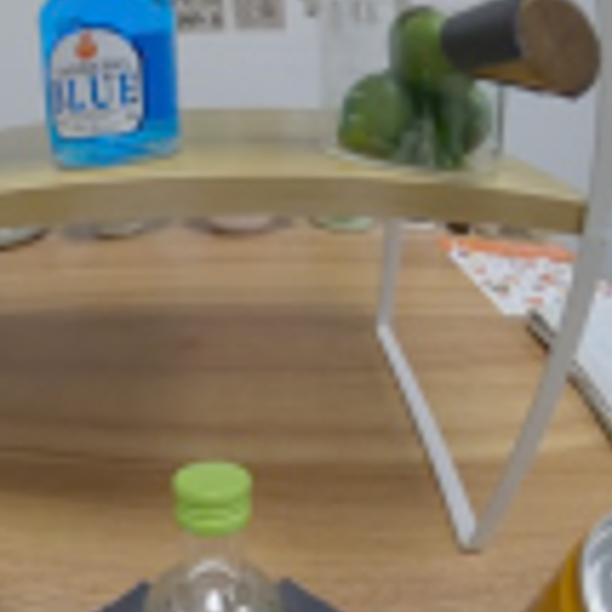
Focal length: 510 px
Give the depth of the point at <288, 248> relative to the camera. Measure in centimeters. about 52.6 cm
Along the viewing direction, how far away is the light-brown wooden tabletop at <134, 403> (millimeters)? about 281 mm
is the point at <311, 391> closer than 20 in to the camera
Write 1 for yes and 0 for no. 1
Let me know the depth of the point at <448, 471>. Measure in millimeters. about 243 mm
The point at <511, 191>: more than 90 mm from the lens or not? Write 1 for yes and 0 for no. 1
